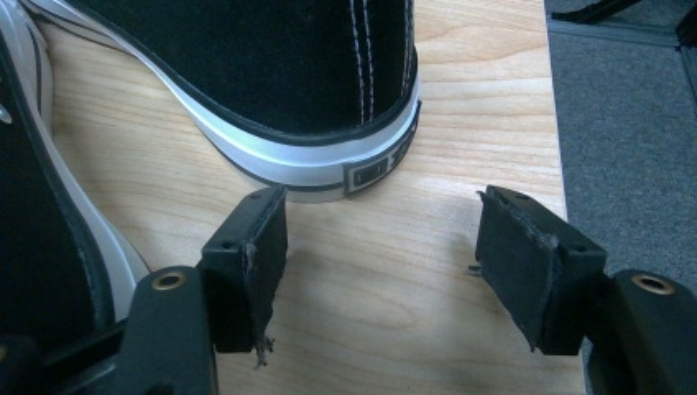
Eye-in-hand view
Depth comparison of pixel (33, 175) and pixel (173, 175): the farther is pixel (173, 175).
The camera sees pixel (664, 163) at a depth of 890 millimeters.
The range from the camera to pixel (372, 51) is 79 millimeters.
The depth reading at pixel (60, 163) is 98 millimeters.
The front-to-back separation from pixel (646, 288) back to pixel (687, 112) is 907 millimeters.
